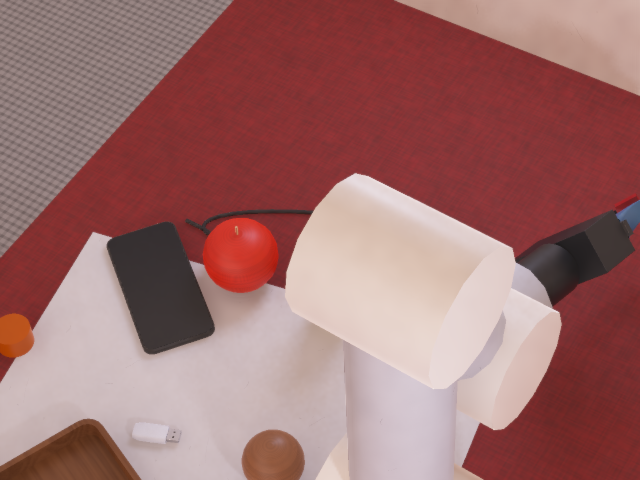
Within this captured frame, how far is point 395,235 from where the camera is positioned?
113.7cm

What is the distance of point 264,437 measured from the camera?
150.9 cm

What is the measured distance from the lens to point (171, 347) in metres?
1.637

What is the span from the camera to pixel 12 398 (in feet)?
5.304

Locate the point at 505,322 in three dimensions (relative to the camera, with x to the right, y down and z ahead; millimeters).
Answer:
(148, 66, 1356)

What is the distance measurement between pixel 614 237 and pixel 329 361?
0.990 ft

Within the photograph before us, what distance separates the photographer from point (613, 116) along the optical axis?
5.882 ft

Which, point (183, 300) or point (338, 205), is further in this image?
point (183, 300)

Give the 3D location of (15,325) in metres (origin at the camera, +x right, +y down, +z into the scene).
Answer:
(-0.294, 0.083, 1.642)

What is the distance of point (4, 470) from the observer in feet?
5.063

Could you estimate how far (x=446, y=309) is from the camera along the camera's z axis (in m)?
1.108

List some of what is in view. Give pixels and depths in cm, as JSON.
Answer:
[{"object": "phone", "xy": [160, 288], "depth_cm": 167.7}, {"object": "ball", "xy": [273, 457], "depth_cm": 149.6}]

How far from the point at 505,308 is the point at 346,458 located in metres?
0.178

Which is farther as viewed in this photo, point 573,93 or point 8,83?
point 8,83

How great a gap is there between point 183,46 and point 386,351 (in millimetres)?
1754

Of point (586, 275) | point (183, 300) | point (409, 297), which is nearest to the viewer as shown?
point (409, 297)

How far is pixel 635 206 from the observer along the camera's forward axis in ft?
5.166

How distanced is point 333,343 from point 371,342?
1.597ft
